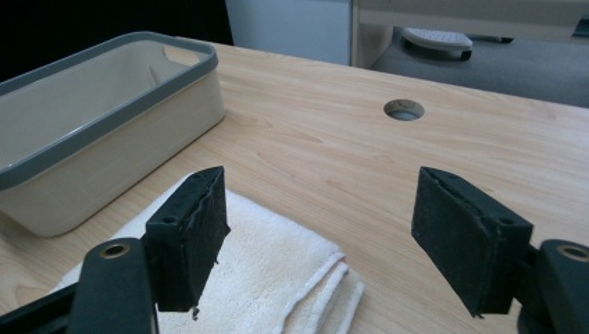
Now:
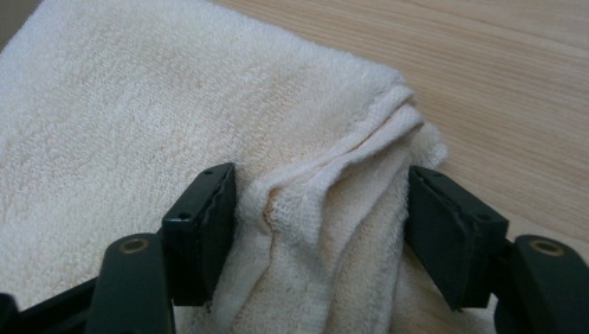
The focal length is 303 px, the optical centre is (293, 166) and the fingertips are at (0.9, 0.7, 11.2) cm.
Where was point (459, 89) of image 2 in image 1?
[372, 250]
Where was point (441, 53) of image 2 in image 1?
[365, 228]
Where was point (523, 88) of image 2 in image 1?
[404, 252]
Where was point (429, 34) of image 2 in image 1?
[361, 215]
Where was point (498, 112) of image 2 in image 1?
[391, 265]
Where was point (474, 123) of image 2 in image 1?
[378, 270]
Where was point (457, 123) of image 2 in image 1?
[370, 269]
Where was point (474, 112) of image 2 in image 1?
[379, 264]
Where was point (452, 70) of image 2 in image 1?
[370, 239]
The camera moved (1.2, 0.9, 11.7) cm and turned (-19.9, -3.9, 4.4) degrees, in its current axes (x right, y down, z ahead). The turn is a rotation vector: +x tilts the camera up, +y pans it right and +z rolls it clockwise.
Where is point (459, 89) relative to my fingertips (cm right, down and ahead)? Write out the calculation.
Same point in image 1: (372, 250)
Lens distortion: small
With the camera's turn undone = (372, 250) rotated by (19.9, 3.9, -4.4) degrees = (394, 136)
Disparity in x = 394 − 459 = -65 px
Pixels from centre = 394 − 293 = 101 px
Depth = (focal length × move right − pixels from centre × move ahead) / disparity = (303 × 1.2 − 101 × 11.7) / (-65) = (363.6 − 1181.7) / (-65) = -818.1 / (-65) = 12.6 cm
Right of the camera = (x − centre x) × depth / focal length = (459 − 293) × 12.6 / 303 = 6.9 cm
Down from the camera = (y − centre y) × depth / focal length = (89 − 166) × 12.6 / 303 = -3.2 cm
Offset = (right, down, depth) − fingertips = (6.9, -3.2, 12.6) − (0.9, 0.7, 11.2) = (6.0, -3.9, 1.4) cm
Between the fingers? no
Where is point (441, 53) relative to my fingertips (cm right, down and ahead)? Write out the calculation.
Same point in image 1: (365, 228)
Lens distortion: small
With the camera's turn undone = (365, 228) rotated by (19.9, 3.9, -4.4) degrees = (387, 115)
Disparity in y = 115 − 53 = 62 px
Pixels from centre = 115 − 166 = -51 px
Depth = (focal length × move down − pixels from centre × move ahead) / disparity = (303 × 0.9 − (-51) × 11.7) / 62 = (272.7 − (-596.7)) / 62 = 869.4 / 62 = 14.0 cm
Right of the camera = (x − centre x) × depth / focal length = (441 − 293) × 14.0 / 303 = 6.8 cm
Down from the camera = (y − centre y) × depth / focal length = (53 − 166) × 14.0 / 303 = -5.2 cm
Offset = (right, down, depth) − fingertips = (6.8, -5.2, 14.0) − (0.9, 0.7, 11.2) = (5.9, -5.9, 2.8) cm
Between the fingers? no
